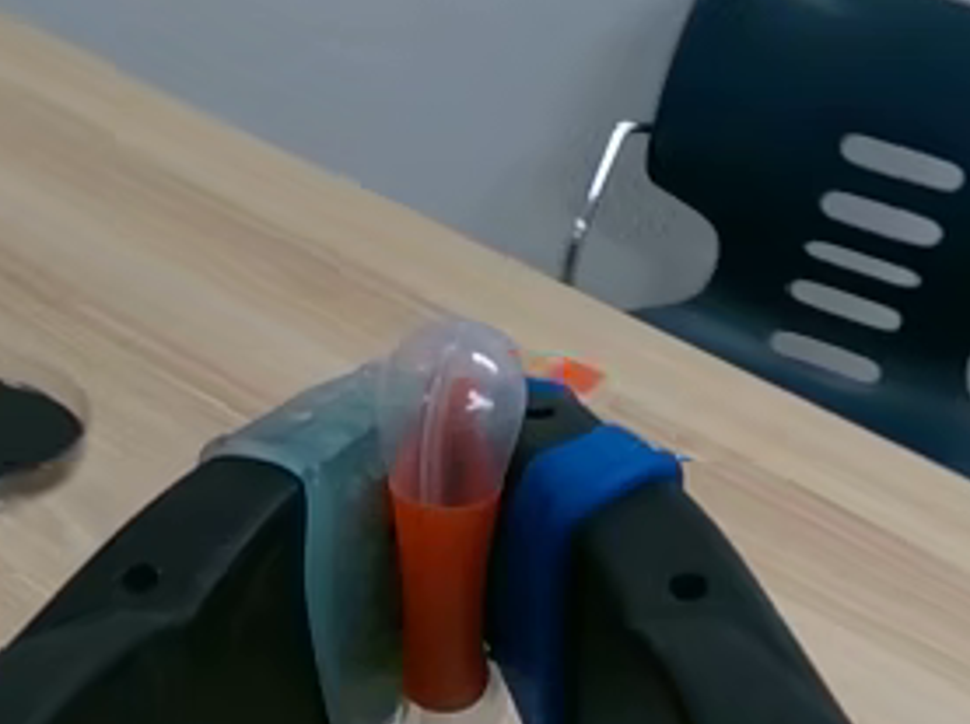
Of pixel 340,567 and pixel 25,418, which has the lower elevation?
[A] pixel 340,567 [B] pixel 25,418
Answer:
[B]
